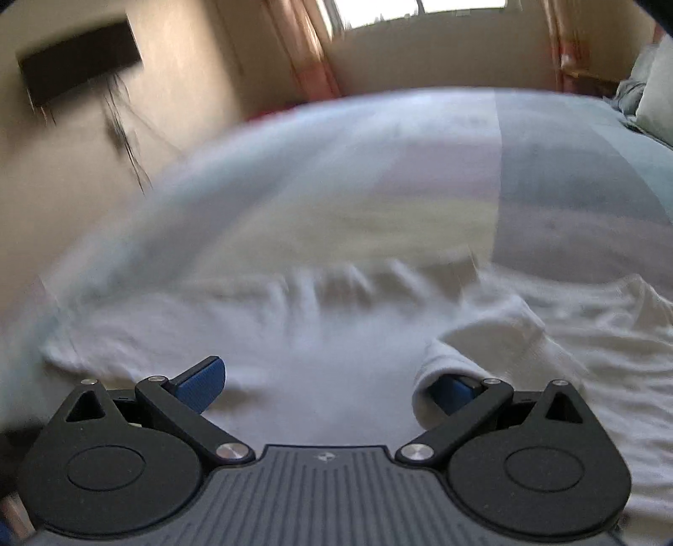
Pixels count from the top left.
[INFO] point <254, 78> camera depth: 214.5cm.
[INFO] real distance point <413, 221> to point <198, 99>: 217.1cm.
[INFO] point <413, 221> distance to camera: 31.3cm.
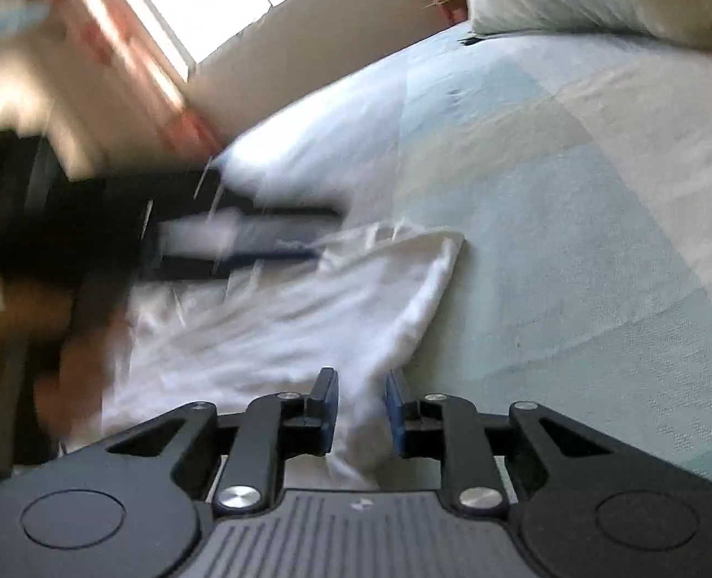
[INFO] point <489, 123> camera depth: 35.6cm.
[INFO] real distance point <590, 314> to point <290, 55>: 245.8cm.
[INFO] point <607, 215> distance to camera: 19.5cm.
